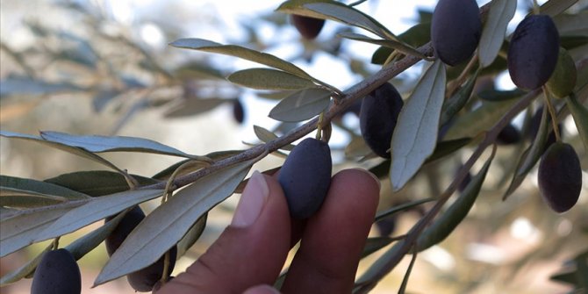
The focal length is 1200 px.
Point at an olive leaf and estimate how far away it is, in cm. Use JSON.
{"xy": [171, 221], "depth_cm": 32.5}
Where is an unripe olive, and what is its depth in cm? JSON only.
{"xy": [306, 177], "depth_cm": 32.5}
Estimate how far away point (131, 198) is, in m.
0.34
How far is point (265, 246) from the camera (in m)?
0.33
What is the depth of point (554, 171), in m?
0.36
